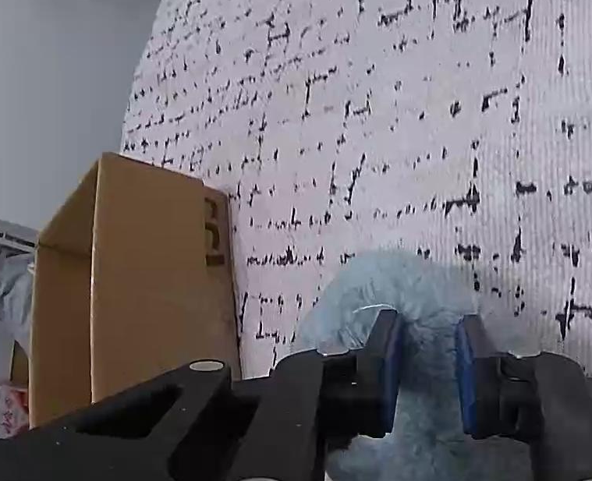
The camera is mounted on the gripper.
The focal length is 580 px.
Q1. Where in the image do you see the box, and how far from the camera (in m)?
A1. [134, 281], 0.322m

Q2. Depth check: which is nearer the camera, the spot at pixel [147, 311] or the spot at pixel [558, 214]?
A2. spot at pixel [558, 214]

